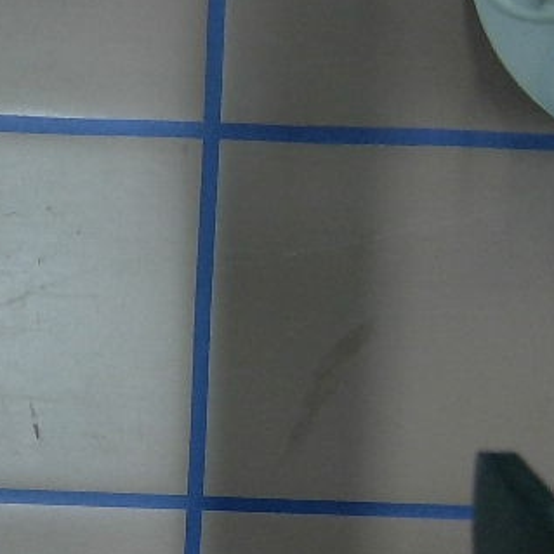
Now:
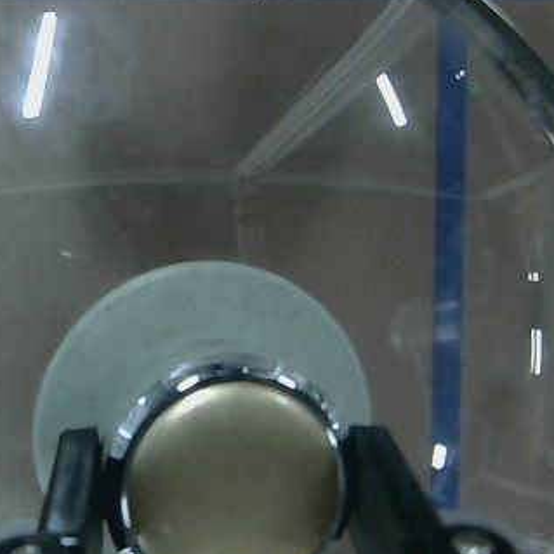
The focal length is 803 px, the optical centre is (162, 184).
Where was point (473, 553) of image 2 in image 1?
on the gripper
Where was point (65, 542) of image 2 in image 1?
on the gripper
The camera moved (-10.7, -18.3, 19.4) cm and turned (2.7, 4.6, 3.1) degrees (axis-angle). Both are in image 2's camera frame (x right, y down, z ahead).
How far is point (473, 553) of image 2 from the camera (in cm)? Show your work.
Match in image 1: it moves with the camera, so can't triangulate
Depth by eye ≈ 10.8 cm
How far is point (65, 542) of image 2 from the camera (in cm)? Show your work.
Match in image 1: it moves with the camera, so can't triangulate
Depth by eye ≈ 11.8 cm
